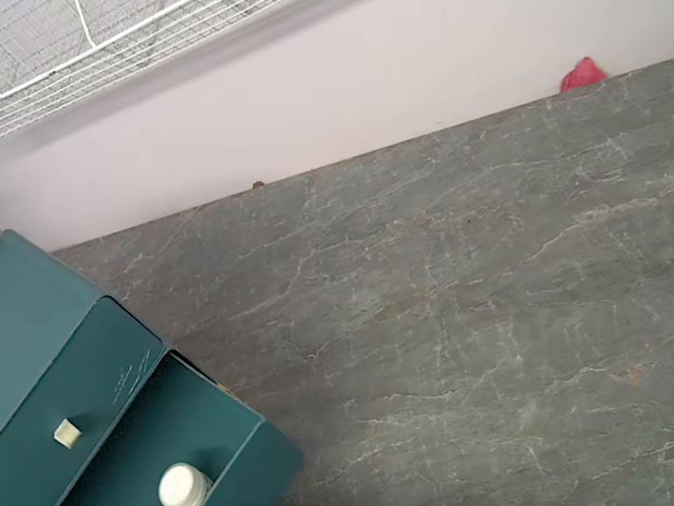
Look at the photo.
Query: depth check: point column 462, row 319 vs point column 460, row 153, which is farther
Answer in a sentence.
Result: I think point column 460, row 153.
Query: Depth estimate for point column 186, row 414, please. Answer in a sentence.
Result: I'd estimate 46.6 cm.
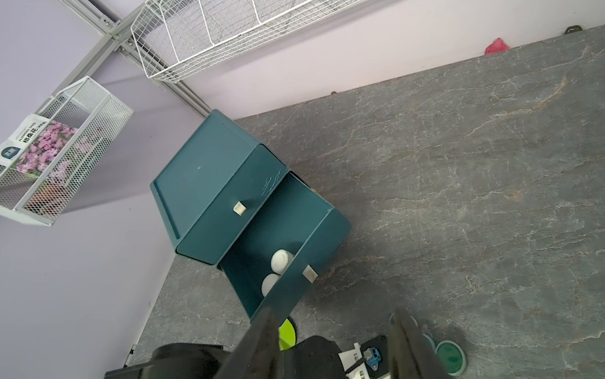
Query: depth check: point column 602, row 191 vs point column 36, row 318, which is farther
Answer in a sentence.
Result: I think point column 36, row 318.
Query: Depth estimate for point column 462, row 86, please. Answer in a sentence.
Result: I'd estimate 52.6 cm.
